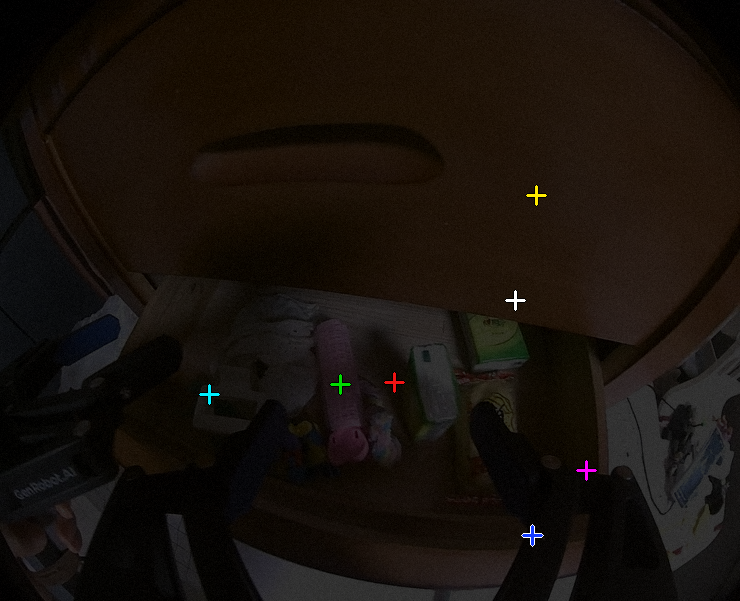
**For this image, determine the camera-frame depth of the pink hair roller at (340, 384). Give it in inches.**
7.2in

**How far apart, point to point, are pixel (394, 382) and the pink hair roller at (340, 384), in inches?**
2.0in

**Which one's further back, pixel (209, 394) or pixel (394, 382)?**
pixel (394, 382)

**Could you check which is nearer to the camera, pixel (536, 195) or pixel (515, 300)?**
pixel (536, 195)

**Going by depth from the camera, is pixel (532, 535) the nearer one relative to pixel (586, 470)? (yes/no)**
yes

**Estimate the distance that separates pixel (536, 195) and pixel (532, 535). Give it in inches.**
3.8in

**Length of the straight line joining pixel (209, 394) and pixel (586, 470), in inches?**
9.9in

